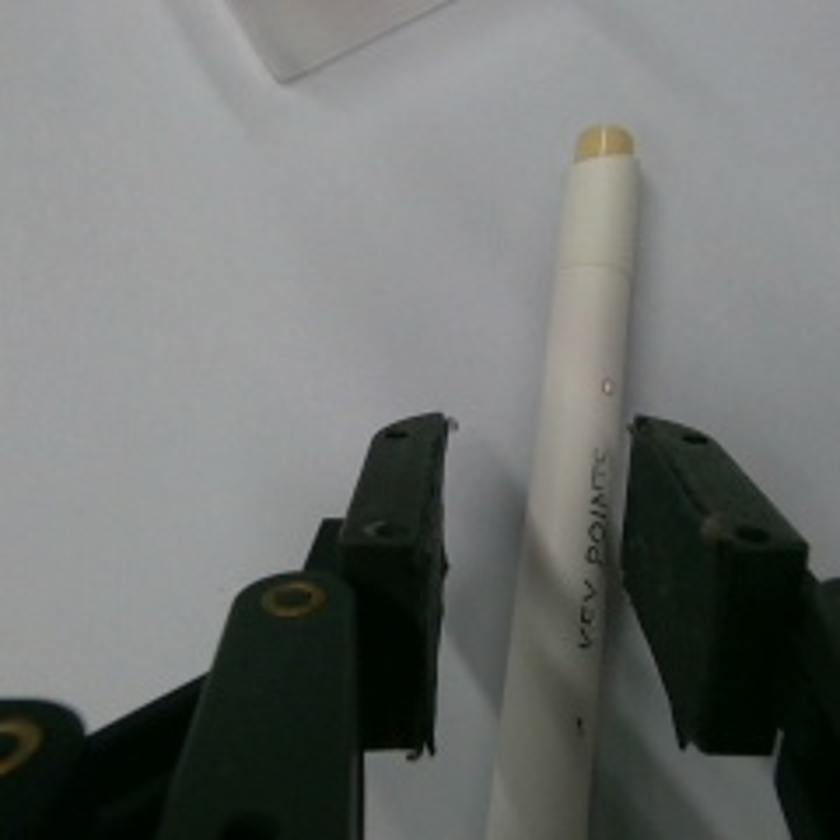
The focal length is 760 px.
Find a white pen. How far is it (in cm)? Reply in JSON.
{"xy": [551, 691], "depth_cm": 10.3}
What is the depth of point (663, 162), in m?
0.14
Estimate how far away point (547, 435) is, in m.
0.12
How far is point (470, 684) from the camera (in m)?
0.11
